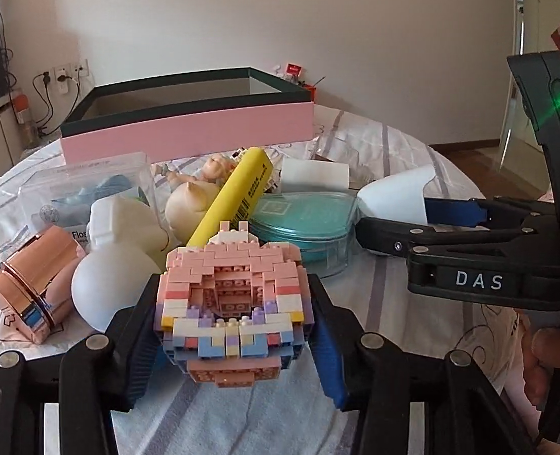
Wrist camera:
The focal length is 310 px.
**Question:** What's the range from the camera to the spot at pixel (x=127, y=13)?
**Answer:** approx. 1033 mm

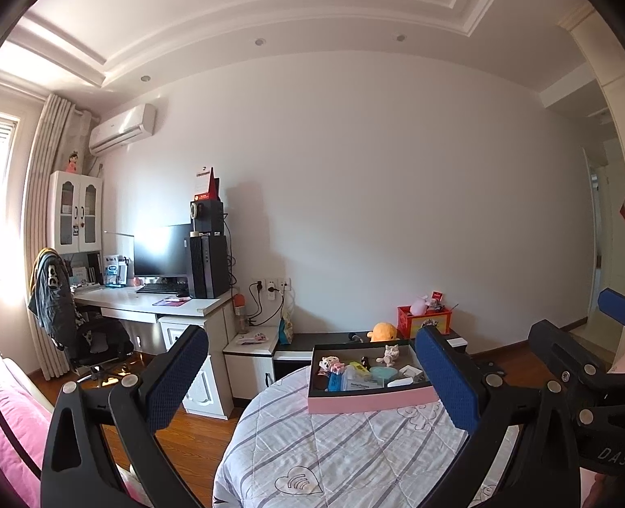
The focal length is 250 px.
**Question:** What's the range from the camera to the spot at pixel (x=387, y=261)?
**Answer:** approx. 1634 mm

